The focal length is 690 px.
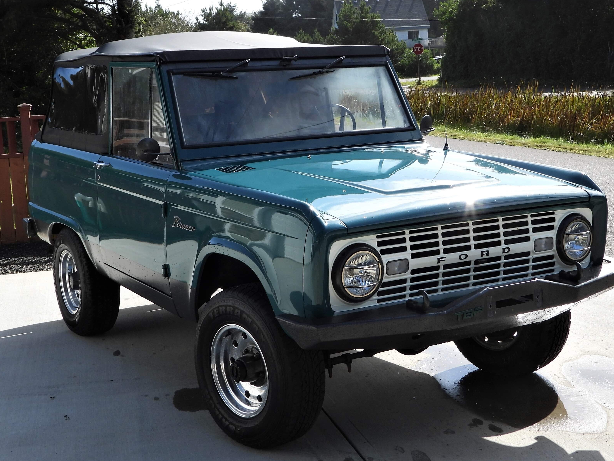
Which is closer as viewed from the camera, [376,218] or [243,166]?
[376,218]

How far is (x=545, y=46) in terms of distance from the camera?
39.0 metres

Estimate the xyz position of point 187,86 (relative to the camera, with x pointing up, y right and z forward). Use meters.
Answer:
(0.84, -0.70, 4.04)

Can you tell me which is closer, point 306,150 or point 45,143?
point 306,150

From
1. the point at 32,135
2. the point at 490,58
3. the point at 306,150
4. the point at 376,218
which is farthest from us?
the point at 490,58

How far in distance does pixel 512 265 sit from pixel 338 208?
3.05ft

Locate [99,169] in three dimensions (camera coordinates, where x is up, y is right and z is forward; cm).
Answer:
(40, -135, 448)

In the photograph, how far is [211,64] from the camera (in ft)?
13.6

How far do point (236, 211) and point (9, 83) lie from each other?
1913 centimetres

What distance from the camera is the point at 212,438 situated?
3.60 meters

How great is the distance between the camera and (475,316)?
3025mm

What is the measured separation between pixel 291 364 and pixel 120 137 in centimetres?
213

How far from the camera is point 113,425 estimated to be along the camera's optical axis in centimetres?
376

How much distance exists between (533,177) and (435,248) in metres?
0.91

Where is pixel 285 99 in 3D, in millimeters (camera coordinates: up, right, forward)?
(807, -133, 4253)

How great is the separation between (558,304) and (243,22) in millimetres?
78799

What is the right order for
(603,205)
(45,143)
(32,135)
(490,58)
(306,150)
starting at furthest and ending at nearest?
(490,58) > (32,135) > (45,143) > (306,150) > (603,205)

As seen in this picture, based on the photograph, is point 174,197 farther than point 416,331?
Yes

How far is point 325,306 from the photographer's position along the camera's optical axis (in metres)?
2.91

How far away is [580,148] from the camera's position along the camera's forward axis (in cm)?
1421

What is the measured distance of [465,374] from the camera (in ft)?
14.3

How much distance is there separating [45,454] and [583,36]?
39086 millimetres

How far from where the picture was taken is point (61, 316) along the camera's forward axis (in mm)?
5692
